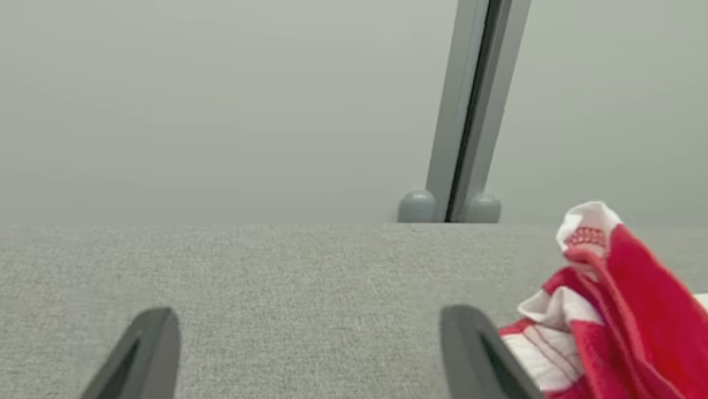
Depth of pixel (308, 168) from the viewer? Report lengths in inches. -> 27.3in
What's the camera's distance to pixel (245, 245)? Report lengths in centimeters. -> 34.5cm
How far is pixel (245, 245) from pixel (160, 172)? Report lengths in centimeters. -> 35.6cm
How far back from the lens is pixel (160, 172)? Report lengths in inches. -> 26.4in
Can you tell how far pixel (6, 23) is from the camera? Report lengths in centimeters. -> 58.6cm
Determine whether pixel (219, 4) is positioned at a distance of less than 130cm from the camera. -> Yep
